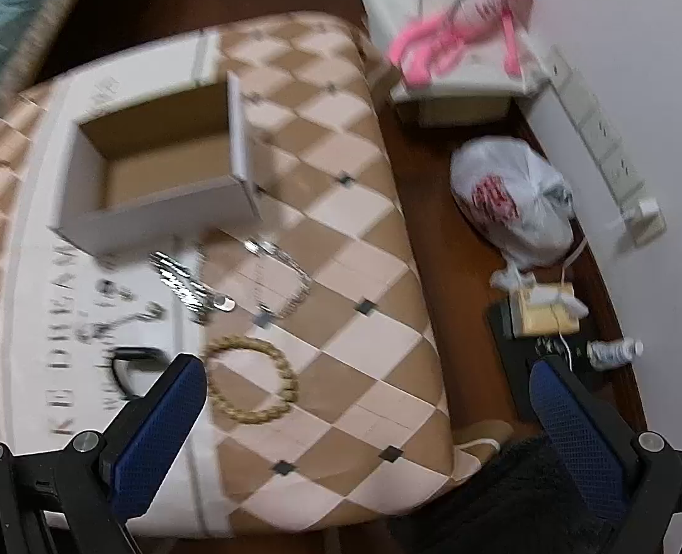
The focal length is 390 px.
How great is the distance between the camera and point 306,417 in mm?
294

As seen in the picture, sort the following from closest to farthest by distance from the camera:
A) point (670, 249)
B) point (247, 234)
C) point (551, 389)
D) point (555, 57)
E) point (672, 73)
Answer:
point (551, 389)
point (247, 234)
point (672, 73)
point (670, 249)
point (555, 57)

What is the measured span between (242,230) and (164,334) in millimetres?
118

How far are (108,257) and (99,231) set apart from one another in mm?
46

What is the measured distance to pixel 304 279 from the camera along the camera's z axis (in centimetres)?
32.9

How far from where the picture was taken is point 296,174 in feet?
1.18

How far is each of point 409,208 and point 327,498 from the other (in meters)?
0.68

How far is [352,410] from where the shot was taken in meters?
0.30

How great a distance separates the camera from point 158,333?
0.31 meters

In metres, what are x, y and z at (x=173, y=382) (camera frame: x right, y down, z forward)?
(-0.045, 0.029, 0.095)

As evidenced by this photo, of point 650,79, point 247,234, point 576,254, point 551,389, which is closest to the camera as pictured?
point 551,389

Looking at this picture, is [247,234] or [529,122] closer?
[247,234]

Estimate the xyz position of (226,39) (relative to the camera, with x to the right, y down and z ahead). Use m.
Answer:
(-0.158, -0.309, 0.429)

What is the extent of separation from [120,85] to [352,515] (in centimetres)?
55.2

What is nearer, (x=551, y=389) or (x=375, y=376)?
(x=551, y=389)

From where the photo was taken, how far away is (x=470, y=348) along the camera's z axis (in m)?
0.75

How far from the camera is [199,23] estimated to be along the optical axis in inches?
42.75

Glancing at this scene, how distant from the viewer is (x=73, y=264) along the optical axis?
33.3 cm

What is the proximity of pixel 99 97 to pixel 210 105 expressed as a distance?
216 mm

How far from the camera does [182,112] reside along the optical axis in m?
0.34

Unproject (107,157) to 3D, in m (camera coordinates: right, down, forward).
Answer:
(-0.263, -0.126, 0.361)

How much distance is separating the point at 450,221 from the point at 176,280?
25.65 inches

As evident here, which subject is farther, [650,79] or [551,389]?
[650,79]
